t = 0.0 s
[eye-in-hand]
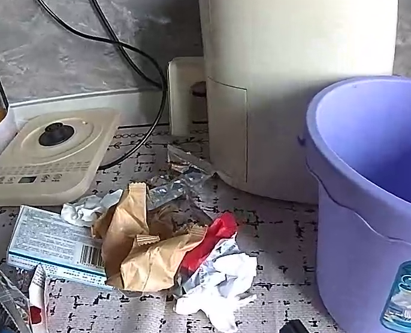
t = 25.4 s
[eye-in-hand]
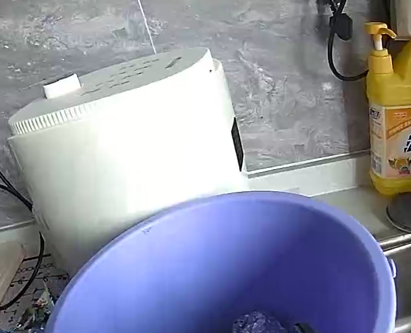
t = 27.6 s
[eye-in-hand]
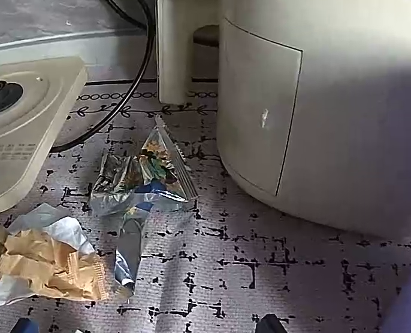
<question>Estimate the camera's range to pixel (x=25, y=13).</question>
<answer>0.376m.</answer>
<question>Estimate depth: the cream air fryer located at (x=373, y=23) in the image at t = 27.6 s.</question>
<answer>0.153m.</answer>
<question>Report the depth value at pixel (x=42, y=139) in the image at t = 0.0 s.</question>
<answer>0.515m.</answer>
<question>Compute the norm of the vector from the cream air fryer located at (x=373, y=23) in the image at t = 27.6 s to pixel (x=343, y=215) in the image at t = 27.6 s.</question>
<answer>0.136m.</answer>
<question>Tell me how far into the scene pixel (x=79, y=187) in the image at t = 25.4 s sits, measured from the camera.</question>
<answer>0.285m.</answer>
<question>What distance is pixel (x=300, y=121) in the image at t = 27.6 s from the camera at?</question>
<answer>0.206m.</answer>
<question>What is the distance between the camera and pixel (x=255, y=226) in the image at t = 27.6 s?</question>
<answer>0.266m.</answer>
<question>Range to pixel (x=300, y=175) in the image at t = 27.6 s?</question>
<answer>0.231m.</answer>
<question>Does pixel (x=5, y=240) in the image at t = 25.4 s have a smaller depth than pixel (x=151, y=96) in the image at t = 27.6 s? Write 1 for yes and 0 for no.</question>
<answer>0</answer>
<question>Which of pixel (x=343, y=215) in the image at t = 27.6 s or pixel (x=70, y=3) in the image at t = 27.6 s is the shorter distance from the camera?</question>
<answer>Pixel (x=343, y=215) in the image at t = 27.6 s.</answer>
